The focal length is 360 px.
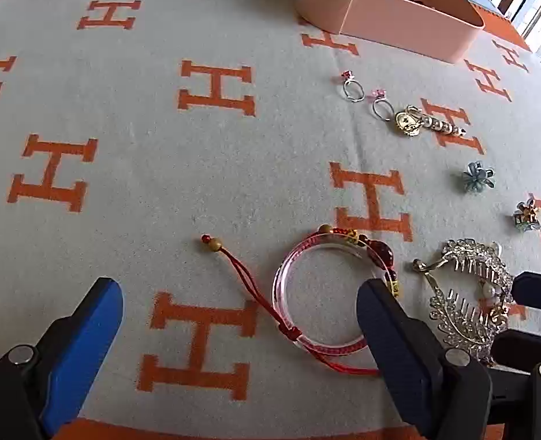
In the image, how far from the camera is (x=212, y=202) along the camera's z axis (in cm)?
17.1

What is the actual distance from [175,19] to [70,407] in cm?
25.5

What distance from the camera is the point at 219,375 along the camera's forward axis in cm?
13.8

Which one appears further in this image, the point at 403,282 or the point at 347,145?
the point at 347,145

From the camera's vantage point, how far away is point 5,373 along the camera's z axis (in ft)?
0.197

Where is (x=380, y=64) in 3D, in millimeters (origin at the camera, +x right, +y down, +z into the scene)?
(87, -117, 247)

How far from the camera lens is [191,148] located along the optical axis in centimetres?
18.2

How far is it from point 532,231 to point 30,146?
0.333 meters

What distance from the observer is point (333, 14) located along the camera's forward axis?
0.784 feet

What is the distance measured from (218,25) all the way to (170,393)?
240mm

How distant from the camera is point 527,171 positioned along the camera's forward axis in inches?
9.25

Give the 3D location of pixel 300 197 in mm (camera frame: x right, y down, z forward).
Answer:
(15, -12, 181)

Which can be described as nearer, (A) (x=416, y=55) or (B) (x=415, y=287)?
(B) (x=415, y=287)

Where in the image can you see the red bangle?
(323, 296)

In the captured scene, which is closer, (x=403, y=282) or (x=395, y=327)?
(x=395, y=327)

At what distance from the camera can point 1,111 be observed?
0.168 m

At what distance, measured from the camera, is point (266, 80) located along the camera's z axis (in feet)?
0.703

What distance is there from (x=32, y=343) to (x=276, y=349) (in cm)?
10.8
